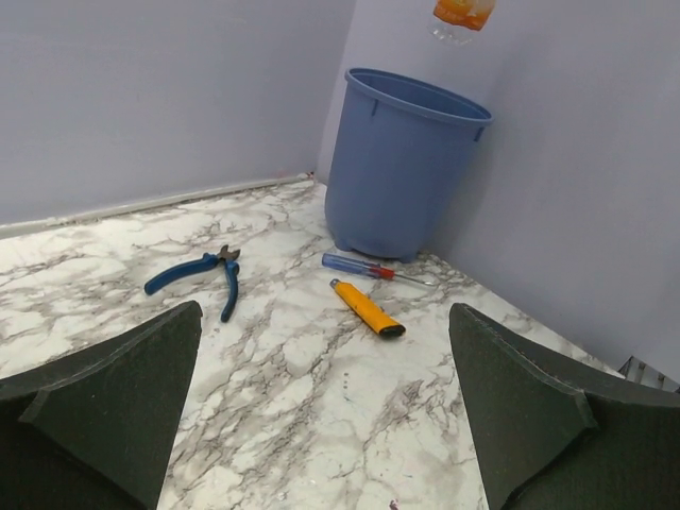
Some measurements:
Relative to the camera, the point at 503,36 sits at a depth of 670mm.
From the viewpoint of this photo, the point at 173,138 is 697mm away.
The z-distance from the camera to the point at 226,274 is 589mm.
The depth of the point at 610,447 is 61mm.
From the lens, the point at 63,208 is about 625mm away.
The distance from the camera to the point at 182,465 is 367mm.
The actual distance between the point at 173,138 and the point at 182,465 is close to 529mm.
